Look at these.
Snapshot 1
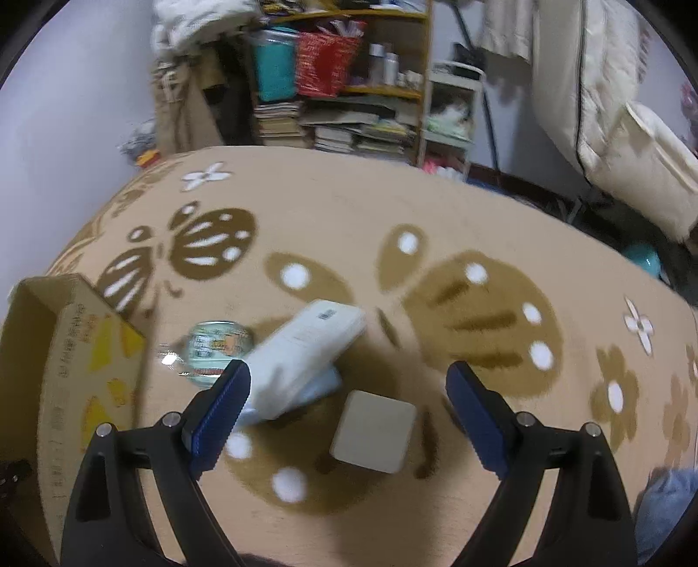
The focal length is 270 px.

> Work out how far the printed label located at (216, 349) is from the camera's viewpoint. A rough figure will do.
approximately 183 mm
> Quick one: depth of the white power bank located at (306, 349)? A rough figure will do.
approximately 175 mm
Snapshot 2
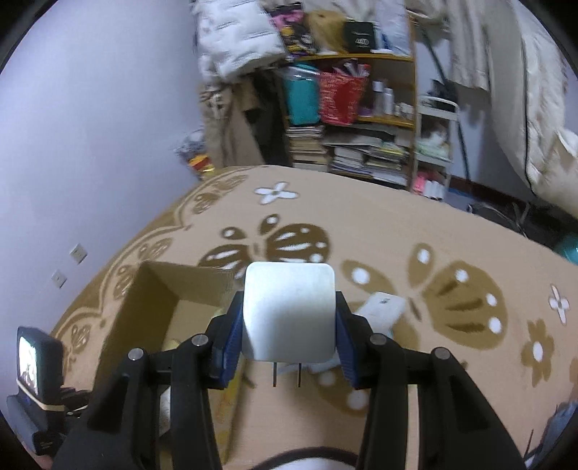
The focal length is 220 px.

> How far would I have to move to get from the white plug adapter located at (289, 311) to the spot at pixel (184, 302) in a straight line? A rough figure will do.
approximately 293 mm
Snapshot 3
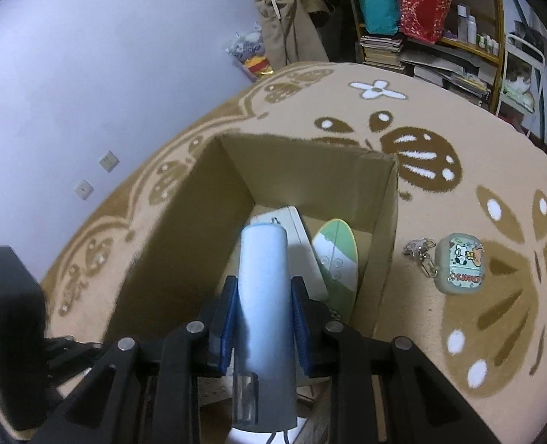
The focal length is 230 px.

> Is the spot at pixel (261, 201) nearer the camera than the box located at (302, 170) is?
no
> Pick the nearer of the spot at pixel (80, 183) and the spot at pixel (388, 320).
the spot at pixel (388, 320)
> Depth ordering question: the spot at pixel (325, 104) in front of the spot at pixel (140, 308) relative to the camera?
no
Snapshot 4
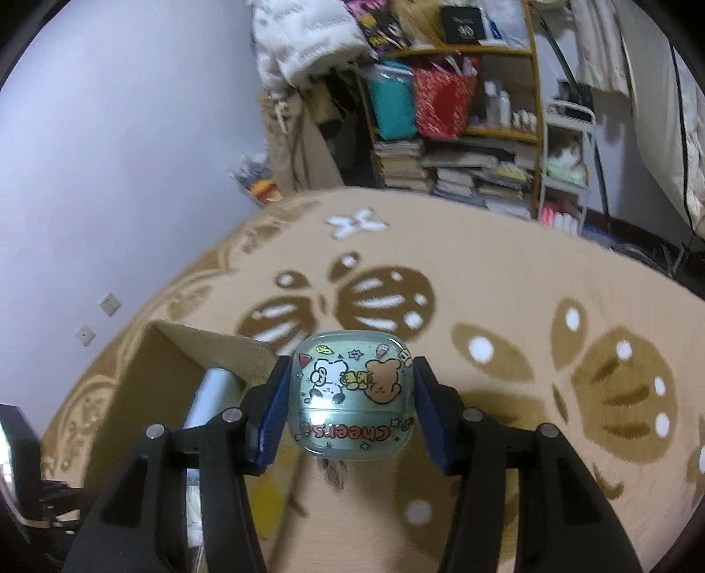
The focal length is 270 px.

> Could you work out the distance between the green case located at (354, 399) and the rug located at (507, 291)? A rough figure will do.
approximately 251 mm
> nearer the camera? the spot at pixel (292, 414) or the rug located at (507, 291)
the spot at pixel (292, 414)
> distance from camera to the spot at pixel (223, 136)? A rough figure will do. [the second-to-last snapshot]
approximately 174 mm
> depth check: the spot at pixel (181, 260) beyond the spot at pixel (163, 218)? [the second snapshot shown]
no
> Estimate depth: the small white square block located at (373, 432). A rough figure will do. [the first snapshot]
approximately 156 mm
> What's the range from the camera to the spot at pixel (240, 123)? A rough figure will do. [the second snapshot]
approximately 1083 mm
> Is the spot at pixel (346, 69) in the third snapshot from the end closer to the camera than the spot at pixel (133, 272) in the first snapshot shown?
no
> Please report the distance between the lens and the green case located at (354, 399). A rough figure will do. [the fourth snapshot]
approximately 99 mm
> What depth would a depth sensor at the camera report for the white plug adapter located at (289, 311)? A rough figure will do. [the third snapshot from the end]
approximately 100 mm
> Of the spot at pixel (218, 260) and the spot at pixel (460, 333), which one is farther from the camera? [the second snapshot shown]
the spot at pixel (218, 260)
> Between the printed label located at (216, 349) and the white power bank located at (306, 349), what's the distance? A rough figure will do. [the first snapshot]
approximately 72 mm
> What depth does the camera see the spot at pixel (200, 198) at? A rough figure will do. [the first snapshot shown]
approximately 328 mm
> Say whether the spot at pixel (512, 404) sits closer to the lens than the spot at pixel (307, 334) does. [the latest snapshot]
yes
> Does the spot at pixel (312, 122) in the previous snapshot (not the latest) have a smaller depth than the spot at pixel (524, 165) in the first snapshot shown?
yes
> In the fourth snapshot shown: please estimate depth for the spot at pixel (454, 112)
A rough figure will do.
approximately 701 mm
